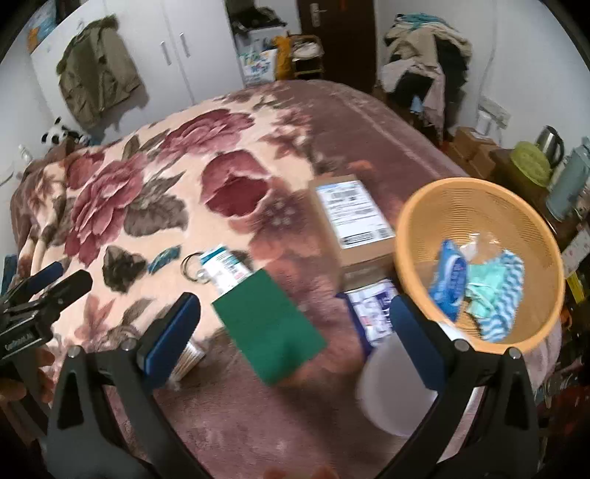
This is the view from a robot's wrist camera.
In this picture, how far from the camera is the blue wipes pack? -> 23.8 cm
Under 70 cm from the camera, the point at [252, 258]? -> Yes
how far apart the blue-and-white packet seen at [372, 310] and the point at [230, 259] -> 23.1 cm
How far from the camera would you say the point at [257, 255] is? -> 37.7 cm
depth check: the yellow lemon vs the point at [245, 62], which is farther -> No yellow lemon in view
